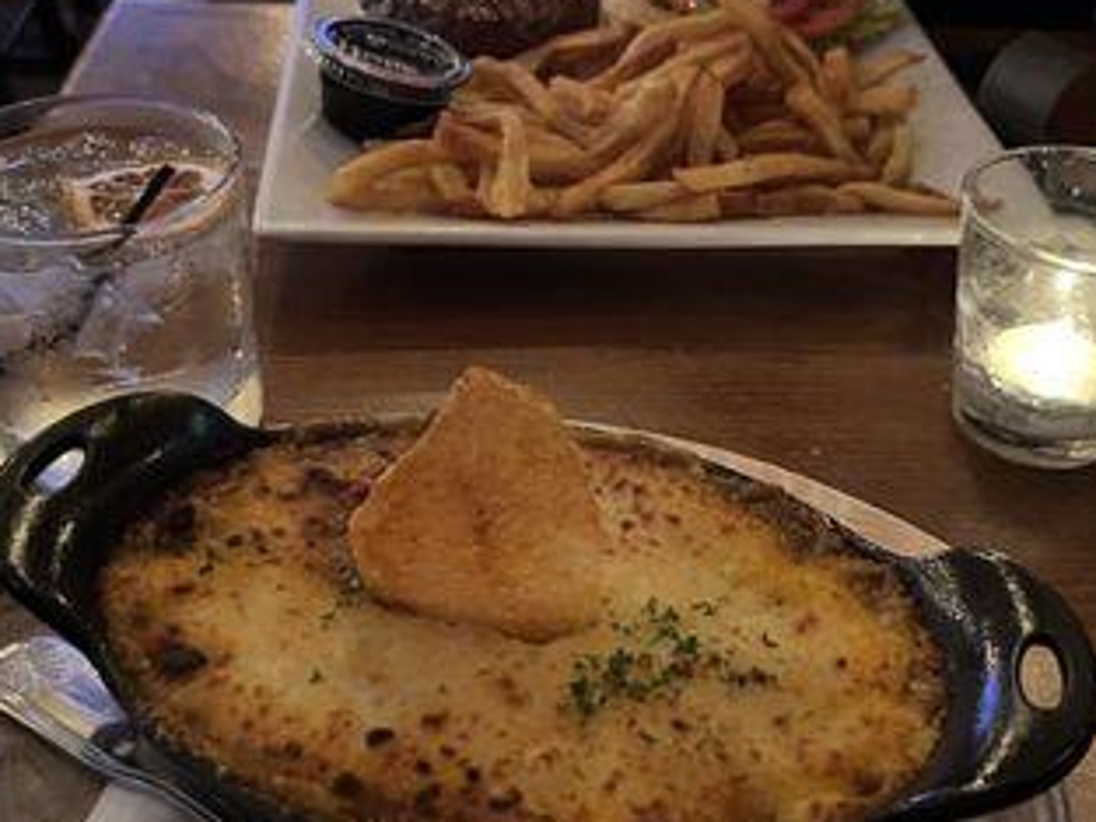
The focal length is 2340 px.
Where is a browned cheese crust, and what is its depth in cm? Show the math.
Pixel: (523, 729)
Endpoints: (110, 624), (936, 722)
Size in pixels = sqrt((936 - 110)**2 + (722 - 624)**2) = 832 px
Real size ~ 17.8 cm
Distance = focal length * real size / size in pixels = 2340 * 17.8 / 832 = 50.1 cm
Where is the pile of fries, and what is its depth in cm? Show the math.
Pixel: (660, 127)
Endpoints: (337, 169), (912, 106)
Size in pixels = sqrt((912 - 337)**2 + (169 - 106)**2) = 578 px
Real size ~ 19.8 cm
Distance = focal length * real size / size in pixels = 2340 * 19.8 / 578 = 80.2 cm
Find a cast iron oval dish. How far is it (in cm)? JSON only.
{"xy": [201, 438], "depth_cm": 54.7}
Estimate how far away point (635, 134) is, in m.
0.788
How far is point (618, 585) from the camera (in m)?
0.527
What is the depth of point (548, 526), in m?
0.523
